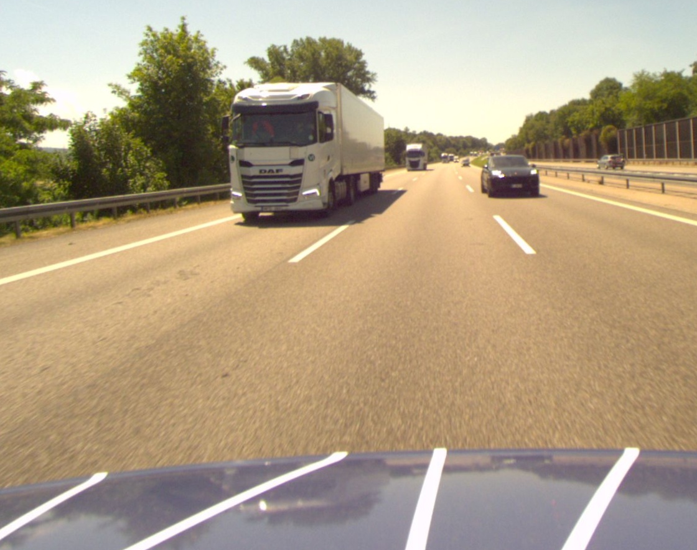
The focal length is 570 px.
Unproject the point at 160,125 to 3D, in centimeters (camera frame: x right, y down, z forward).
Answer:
(-911, -756, 2907)

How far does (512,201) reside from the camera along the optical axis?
19.1m

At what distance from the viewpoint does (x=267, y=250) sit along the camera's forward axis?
11416 millimetres

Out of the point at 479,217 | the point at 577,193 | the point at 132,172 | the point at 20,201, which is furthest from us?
the point at 132,172

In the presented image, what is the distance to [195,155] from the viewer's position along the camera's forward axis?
98.7ft

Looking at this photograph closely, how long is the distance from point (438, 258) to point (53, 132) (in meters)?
19.3

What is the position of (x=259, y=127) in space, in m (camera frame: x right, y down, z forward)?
(-2.46, -4.24, 16.34)

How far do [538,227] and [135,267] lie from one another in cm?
795

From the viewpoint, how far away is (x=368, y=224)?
48.8ft

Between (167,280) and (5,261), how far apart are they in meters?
4.66

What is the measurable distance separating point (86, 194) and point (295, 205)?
42.5 ft

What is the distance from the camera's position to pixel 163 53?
2754 centimetres

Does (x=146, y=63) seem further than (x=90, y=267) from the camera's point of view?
Yes

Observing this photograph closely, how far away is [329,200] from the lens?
52.2 ft

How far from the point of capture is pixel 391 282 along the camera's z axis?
7853mm

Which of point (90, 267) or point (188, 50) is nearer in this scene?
point (90, 267)

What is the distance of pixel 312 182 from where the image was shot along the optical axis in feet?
48.9

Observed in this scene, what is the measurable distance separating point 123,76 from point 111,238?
1787 cm

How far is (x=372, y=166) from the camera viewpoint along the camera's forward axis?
968 inches

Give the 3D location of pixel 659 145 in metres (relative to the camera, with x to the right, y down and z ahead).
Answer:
(40.56, -16.32, 66.60)

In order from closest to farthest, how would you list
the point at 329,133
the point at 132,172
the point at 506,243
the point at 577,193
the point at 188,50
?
the point at 506,243, the point at 329,133, the point at 577,193, the point at 132,172, the point at 188,50

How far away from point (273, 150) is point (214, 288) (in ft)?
24.5

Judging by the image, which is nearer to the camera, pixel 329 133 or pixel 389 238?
pixel 389 238
